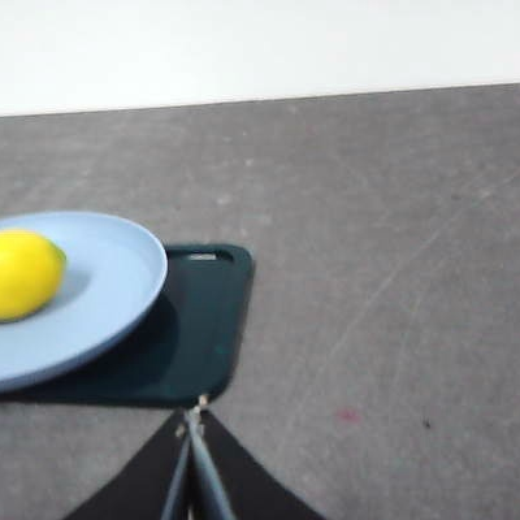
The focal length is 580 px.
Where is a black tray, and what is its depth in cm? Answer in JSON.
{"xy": [200, 326], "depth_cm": 36.0}
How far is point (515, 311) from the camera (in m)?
0.347
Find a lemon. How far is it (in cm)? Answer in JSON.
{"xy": [1, 273], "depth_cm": 35.0}
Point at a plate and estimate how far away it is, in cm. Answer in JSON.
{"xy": [104, 306], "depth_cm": 38.0}
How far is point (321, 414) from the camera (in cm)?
29.8
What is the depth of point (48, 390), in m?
0.324
